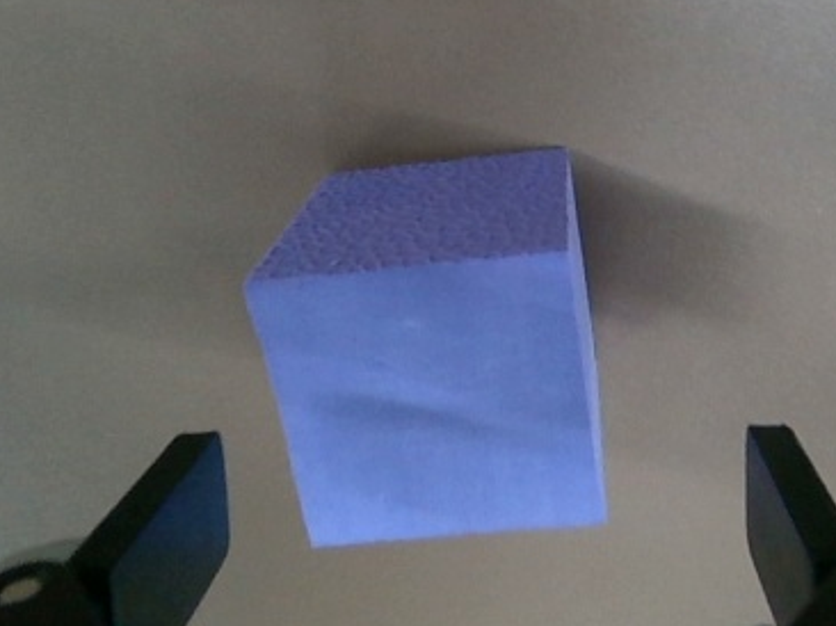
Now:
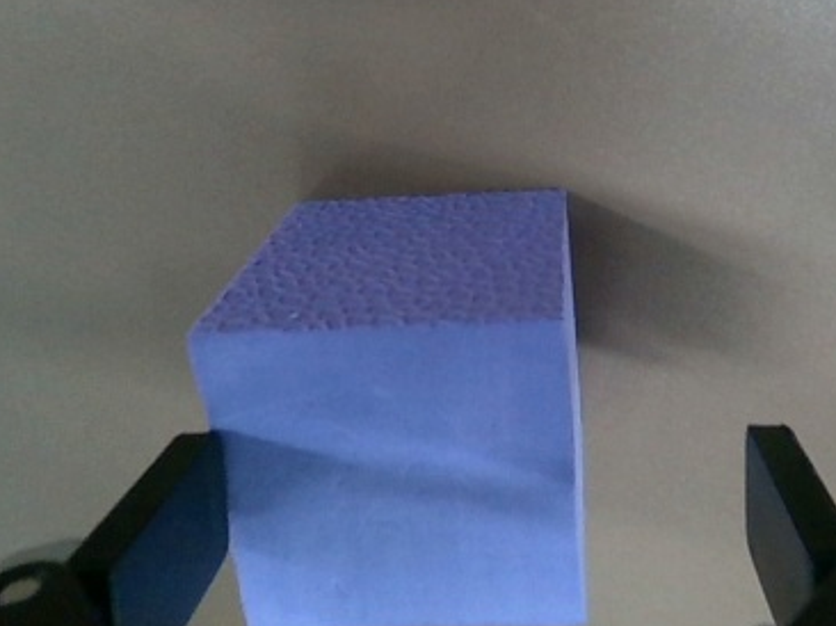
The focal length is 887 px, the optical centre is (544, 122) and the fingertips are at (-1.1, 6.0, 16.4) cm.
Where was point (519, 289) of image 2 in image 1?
[529, 228]
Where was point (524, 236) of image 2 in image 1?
[532, 187]
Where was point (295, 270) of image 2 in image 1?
[331, 227]
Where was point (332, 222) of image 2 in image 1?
[360, 188]
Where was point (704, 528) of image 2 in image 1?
[711, 464]
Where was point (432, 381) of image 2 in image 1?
[462, 314]
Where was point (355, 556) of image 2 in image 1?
[400, 472]
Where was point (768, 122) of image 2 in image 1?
[767, 85]
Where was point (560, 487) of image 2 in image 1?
[577, 404]
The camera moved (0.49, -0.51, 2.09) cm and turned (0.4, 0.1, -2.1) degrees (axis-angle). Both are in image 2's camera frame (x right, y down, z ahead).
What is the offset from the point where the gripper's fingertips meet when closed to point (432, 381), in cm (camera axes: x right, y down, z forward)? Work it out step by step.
In image 1: (462, 314)
Lens distortion: small
Without the rotation = (462, 314) rotated by (-0.4, -0.1, 2.1) degrees = (453, 317)
Parallax in y = 317 - 381 = -64 px
Pixels from centre = 317 - 122 = 195 px
Depth = (focal length * move down - pixels from centre * move ahead) / parallax = (887 * (-0.51) - 195 * 2.09) / (-64) = (-452.37 - 407.55) / (-64) = -859.92 / (-64) = 13.4 cm
Right of the camera = (x - centre x) * depth / focal length = (432 - 544) * 13.4 / 887 = -1.7 cm
Down from the camera = (y - centre y) * depth / focal length = (381 - 122) * 13.4 / 887 = 3.9 cm
Offset = (right, down, depth) - fingertips = (-1.7, 3.9, 13.4) - (-1.1, 6.0, 16.4) = (-0.6, -2.1, -3.0) cm
If I closed now, would that point be between the fingertips? no
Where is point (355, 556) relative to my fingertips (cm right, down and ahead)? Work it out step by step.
In image 1: (400, 472)
Lens distortion: small
Without the rotation = (400, 472) rotated by (-0.4, -0.1, 2.1) degrees = (385, 474)
Parallax in y = 474 - 556 = -82 px
Pixels from centre = 474 - 122 = 352 px
Depth = (focal length * move down - pixels from centre * move ahead) / parallax = (887 * (-0.51) - 352 * 2.09) / (-82) = (-452.37 - 735.68) / (-82) = -1188.05 / (-82) = 14.5 cm
Right of the camera = (x - centre x) * depth / focal length = (355 - 544) * 14.5 / 887 = -3.1 cm
Down from the camera = (y - centre y) * depth / focal length = (556 - 122) * 14.5 / 887 = 7.1 cm
Offset = (right, down, depth) - fingertips = (-3.1, 7.1, 14.5) - (-1.1, 6.0, 16.4) = (-2.0, 1.1, -1.9) cm
If I closed now, would that point be between the fingertips? maybe
